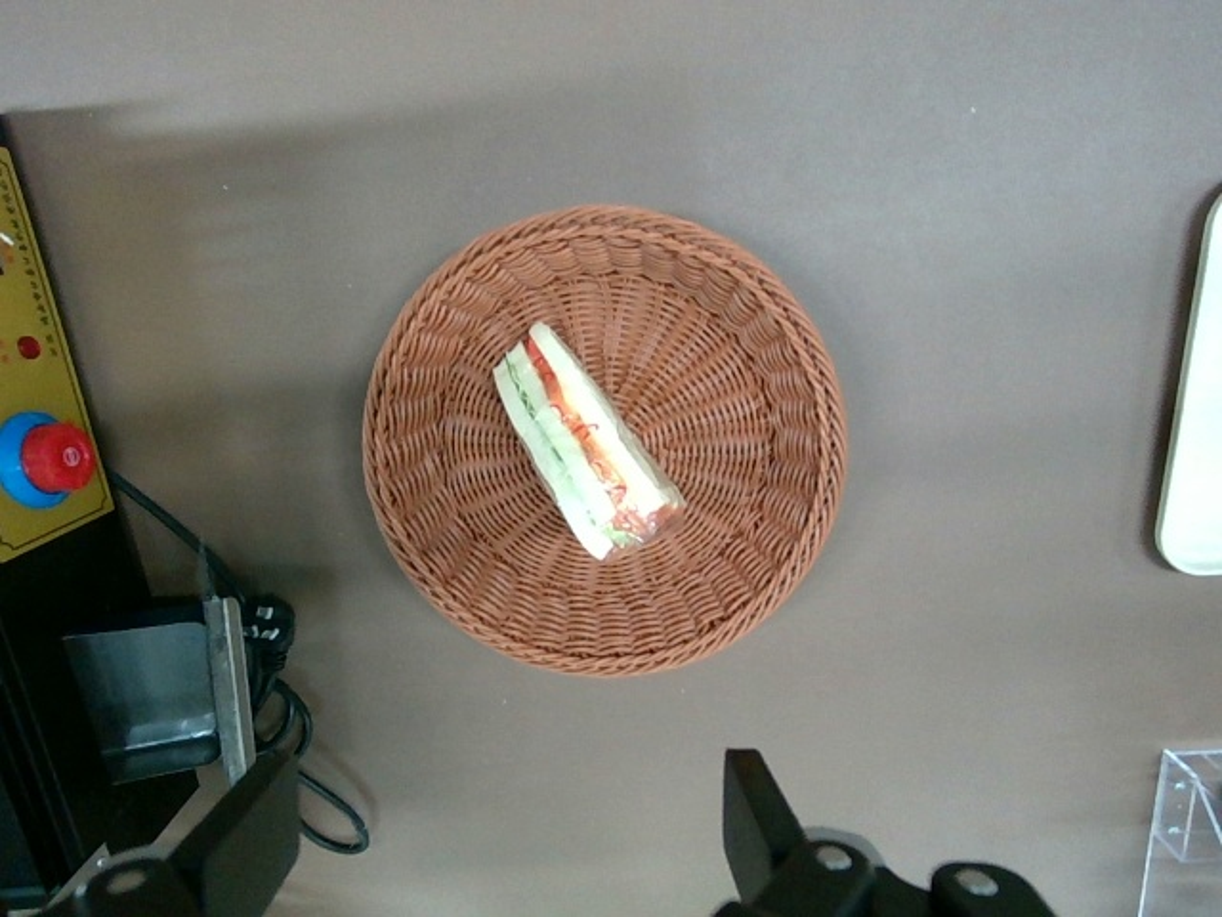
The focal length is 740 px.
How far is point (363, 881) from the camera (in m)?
0.587
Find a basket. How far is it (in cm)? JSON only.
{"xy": [764, 554], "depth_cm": 47.7}
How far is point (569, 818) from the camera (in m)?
0.569
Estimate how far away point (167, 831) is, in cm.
56.4
